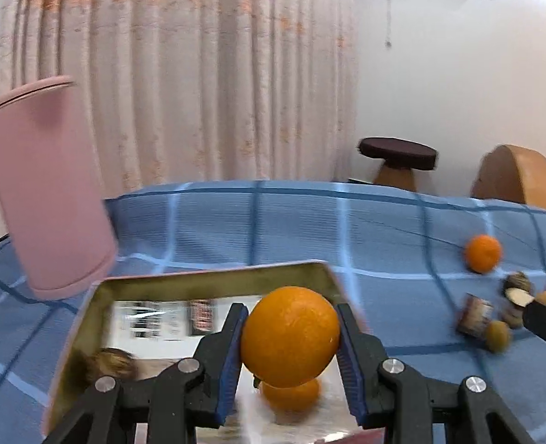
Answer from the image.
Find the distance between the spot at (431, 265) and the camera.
Approximately 29.8 cm
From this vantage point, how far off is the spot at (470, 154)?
Approximately 198.4 cm
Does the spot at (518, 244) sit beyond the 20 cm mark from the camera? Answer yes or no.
Yes
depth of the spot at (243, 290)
Approximately 24.0 cm
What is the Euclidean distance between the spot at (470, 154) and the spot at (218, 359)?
Approximately 264.5 cm
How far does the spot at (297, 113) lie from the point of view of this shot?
Approximately 173.1 cm
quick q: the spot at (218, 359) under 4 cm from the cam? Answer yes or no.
No
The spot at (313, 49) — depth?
Approximately 173.5 cm
